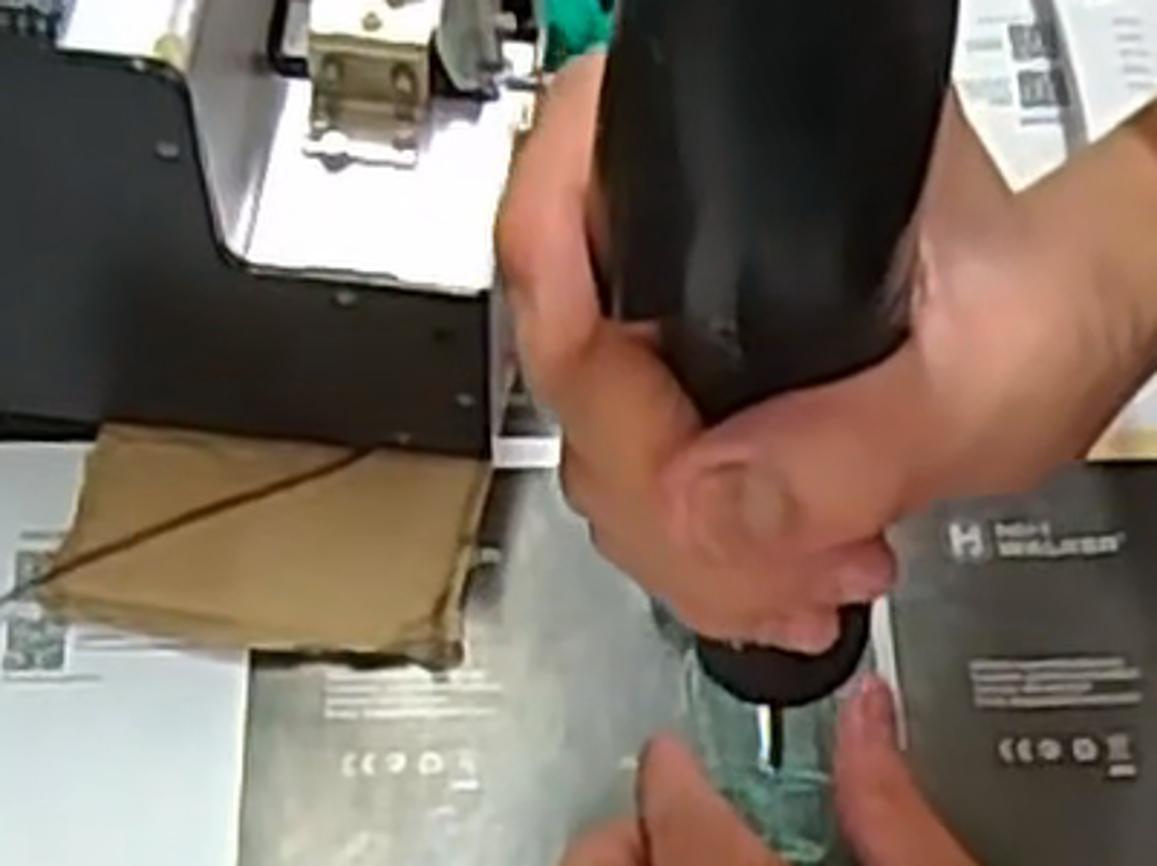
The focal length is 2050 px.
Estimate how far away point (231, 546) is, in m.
0.476
